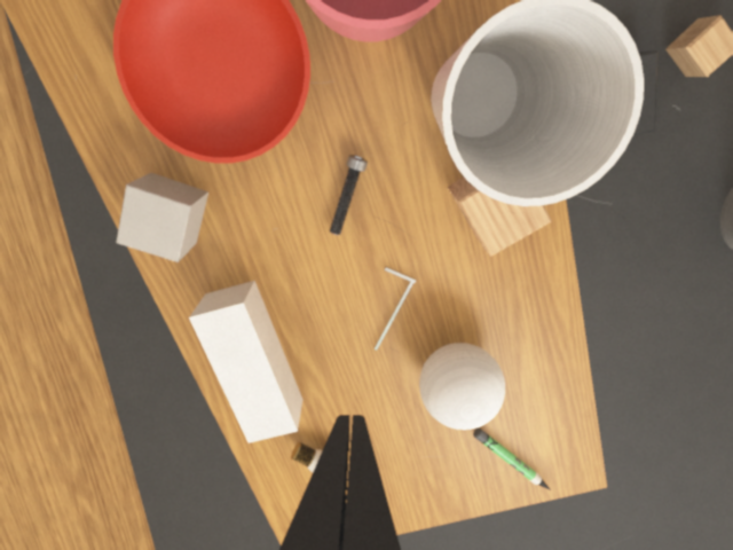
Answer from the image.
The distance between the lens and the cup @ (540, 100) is 25.2 centimeters.
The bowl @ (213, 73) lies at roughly 27.3 centimeters from the camera.
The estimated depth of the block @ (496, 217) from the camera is 27.0 centimeters.
